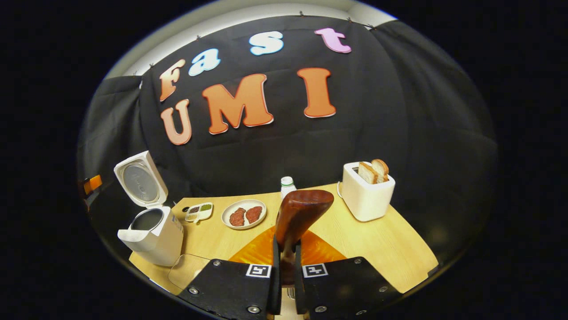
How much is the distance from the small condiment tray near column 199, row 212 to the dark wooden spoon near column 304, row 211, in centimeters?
75.5 centimeters or so.
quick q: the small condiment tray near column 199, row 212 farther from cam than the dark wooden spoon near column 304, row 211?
Yes
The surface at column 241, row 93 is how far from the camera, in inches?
The camera is 24.7 inches from the surface at column 241, row 93.
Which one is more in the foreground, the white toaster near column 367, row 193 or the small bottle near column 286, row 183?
I'd say the white toaster.
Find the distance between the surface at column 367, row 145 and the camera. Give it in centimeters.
I'd estimate 69.8 centimeters.
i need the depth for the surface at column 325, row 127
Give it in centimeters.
Roughly 68.3 centimeters.
